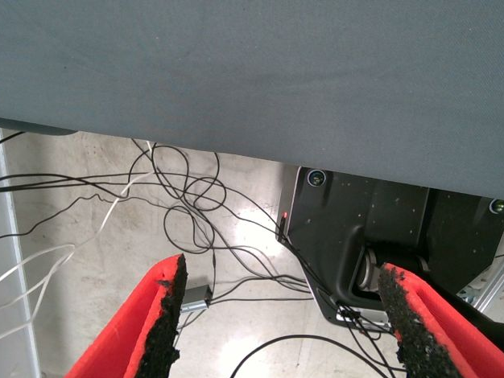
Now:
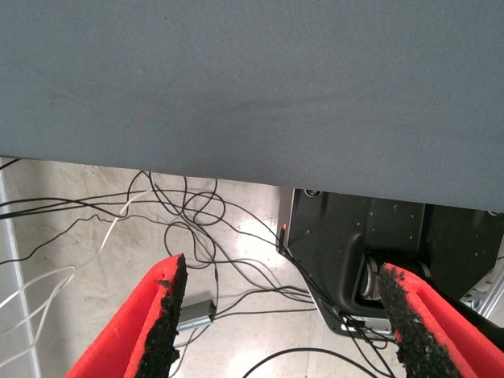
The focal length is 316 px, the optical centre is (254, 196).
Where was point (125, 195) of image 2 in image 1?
[126, 175]
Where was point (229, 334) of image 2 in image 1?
[224, 319]
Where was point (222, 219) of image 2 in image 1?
[223, 204]
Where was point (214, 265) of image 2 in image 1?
[212, 251]
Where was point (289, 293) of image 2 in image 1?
[286, 282]
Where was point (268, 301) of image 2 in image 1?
[264, 289]
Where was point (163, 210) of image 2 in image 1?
[163, 193]
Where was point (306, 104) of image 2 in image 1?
[327, 81]
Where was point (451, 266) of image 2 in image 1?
[449, 262]
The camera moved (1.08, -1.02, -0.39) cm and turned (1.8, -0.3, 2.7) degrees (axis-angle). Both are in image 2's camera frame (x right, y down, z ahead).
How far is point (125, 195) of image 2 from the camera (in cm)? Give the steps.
In image 1: (126, 175)
Lens distortion: small
With the camera's turn undone = (126, 175) rotated by (-1.8, 0.3, -2.7) degrees = (127, 191)
Disparity in y = 191 − 195 = -4 px, too small to triangulate
Depth by eye ≈ 125.0 cm
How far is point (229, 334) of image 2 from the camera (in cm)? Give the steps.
In image 1: (224, 319)
Lens distortion: small
With the camera's turn undone = (224, 319) rotated by (-1.8, 0.3, -2.7) degrees = (231, 332)
Disparity in x = 231 − 229 = 2 px, too small to triangulate
Depth by eye ≈ 149.9 cm
